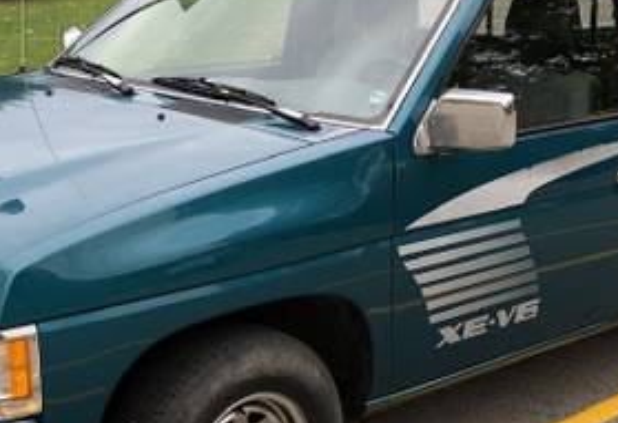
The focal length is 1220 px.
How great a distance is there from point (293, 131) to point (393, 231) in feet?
1.36

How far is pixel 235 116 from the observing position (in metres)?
3.73

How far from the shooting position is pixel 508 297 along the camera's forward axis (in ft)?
13.0

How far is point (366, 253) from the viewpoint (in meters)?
3.48

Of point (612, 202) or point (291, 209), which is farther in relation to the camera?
point (612, 202)

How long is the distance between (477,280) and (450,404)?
3.89 feet

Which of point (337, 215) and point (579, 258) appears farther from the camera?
point (579, 258)

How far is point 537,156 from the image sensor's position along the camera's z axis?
398 centimetres

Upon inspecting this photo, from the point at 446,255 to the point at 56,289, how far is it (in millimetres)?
1335

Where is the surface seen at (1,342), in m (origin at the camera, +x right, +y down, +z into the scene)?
(-0.71, 0.30, 2.80)

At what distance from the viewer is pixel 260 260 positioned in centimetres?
322

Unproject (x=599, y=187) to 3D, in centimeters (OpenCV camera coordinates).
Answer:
(100, -8, 420)

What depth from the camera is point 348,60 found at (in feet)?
12.7

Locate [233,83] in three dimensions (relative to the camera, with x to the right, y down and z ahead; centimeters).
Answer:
(-25, -42, 399)

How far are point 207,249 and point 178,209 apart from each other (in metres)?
0.13

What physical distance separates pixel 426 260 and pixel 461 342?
1.16 feet

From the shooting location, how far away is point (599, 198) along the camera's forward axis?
4204mm

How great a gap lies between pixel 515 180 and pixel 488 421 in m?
1.24

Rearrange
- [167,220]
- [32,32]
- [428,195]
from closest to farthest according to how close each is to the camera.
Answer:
[167,220], [428,195], [32,32]

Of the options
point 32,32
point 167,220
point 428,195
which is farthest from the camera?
point 32,32

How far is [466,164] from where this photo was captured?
3723 mm

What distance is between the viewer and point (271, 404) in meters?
3.38

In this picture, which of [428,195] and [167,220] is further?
[428,195]
